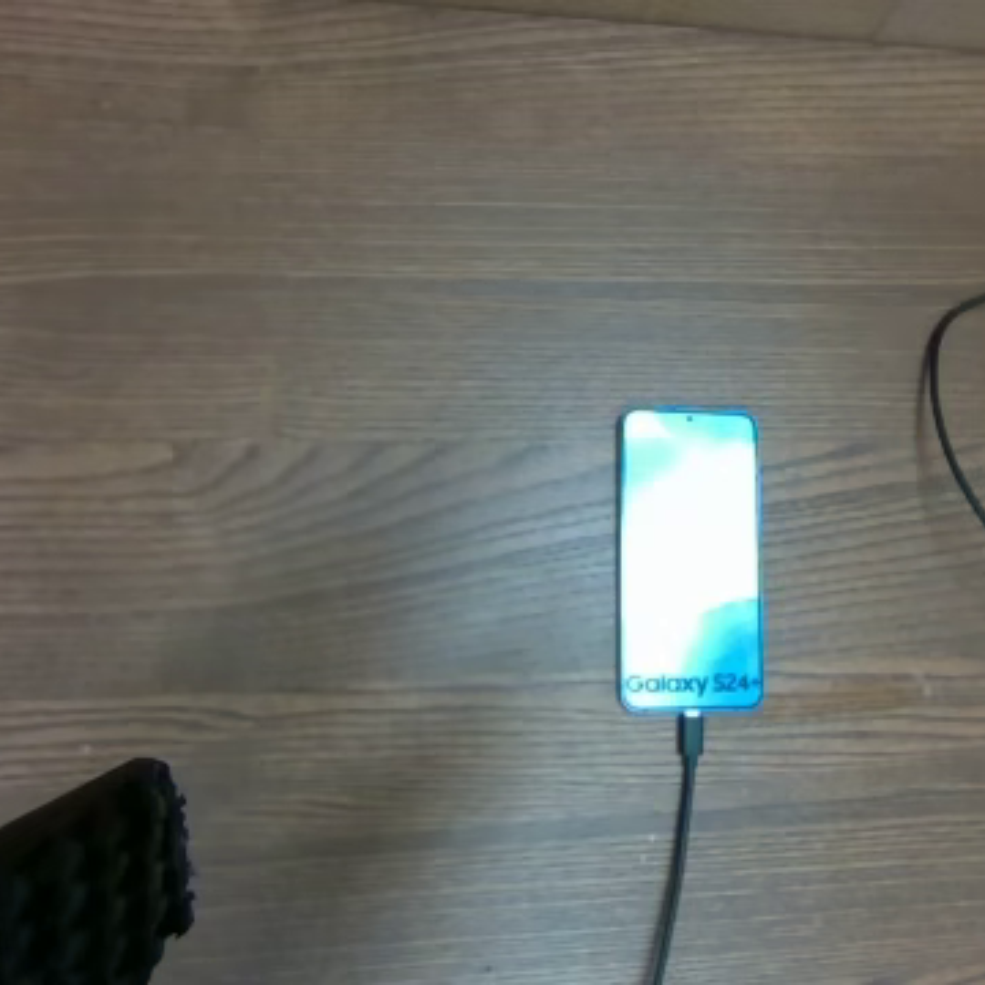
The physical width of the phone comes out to 3 inches.
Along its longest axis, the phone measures 6 inches.
